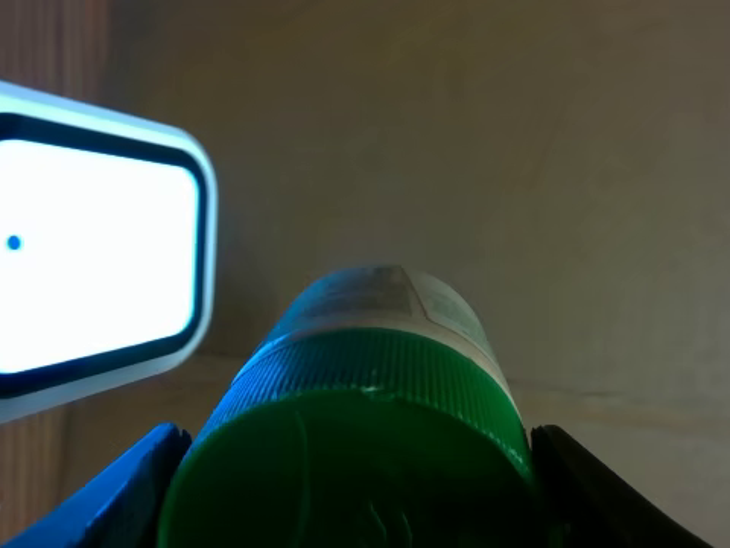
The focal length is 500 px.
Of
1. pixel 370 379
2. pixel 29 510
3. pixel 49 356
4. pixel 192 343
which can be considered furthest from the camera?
pixel 29 510

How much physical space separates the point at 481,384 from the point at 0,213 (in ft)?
0.414

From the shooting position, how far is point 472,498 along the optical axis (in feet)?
0.231

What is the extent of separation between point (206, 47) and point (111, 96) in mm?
59

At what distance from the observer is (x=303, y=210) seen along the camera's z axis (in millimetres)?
263

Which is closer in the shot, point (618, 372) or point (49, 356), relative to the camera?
point (49, 356)

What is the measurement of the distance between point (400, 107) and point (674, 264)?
16.2cm

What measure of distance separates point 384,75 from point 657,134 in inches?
5.74

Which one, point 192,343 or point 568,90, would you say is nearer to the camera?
point 192,343

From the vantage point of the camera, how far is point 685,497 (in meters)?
0.237

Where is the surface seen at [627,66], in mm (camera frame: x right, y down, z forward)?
(137, -109, 253)

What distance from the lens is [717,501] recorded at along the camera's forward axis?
236 mm

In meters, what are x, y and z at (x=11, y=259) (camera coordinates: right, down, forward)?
(-0.093, -0.004, 0.130)

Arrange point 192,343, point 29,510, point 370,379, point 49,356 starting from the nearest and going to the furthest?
point 370,379, point 49,356, point 192,343, point 29,510

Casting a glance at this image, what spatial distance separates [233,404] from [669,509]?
10.02 inches

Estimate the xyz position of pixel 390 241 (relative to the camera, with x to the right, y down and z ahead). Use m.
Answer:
(0.013, -0.017, 0.258)

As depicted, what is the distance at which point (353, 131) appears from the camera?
0.264 m

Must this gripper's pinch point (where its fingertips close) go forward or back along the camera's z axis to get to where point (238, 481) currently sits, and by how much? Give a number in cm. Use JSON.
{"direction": "back", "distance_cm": 2.3}

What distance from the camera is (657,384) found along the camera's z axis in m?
0.242

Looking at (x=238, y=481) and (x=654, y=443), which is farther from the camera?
(x=654, y=443)

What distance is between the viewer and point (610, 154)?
25.1cm

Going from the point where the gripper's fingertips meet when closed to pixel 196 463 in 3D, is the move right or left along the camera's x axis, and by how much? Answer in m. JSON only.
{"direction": "left", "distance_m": 0.025}

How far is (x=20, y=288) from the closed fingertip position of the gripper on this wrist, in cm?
10.6

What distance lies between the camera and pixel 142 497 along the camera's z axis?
0.069m

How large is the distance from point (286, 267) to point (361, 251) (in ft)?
0.132

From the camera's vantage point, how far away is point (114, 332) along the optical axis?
16.2 centimetres

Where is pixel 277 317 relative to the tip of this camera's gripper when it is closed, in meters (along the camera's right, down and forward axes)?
(-0.047, -0.012, 0.165)
